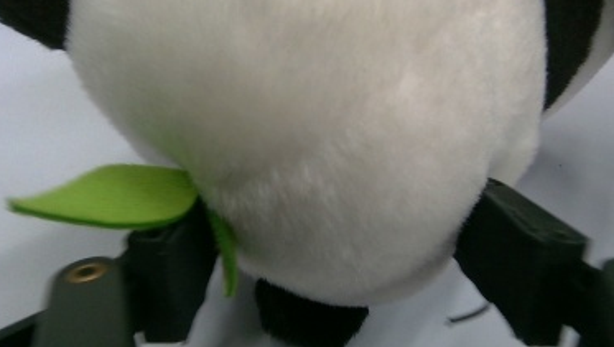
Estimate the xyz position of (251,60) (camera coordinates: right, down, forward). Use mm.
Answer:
(-9, -19, 61)

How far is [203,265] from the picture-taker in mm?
79

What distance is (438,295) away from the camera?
140 mm

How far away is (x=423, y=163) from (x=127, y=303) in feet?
0.191

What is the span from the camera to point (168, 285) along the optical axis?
6.6cm

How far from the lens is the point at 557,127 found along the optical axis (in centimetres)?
25.0

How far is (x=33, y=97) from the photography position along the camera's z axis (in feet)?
0.492

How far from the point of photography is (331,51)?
0.061 m

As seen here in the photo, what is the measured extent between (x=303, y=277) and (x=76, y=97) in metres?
0.139

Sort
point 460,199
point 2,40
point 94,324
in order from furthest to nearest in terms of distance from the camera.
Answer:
1. point 2,40
2. point 460,199
3. point 94,324

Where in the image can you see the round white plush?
(310, 120)

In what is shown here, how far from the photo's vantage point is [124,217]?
0.206 feet

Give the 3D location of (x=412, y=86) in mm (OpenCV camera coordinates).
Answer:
(19, -16, 66)

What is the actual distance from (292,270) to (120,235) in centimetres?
7.0

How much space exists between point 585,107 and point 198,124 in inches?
12.74

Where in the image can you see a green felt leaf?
[107, 196]

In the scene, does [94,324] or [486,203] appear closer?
[94,324]

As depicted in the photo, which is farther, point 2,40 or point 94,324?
point 2,40

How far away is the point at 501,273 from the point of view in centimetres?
7.4
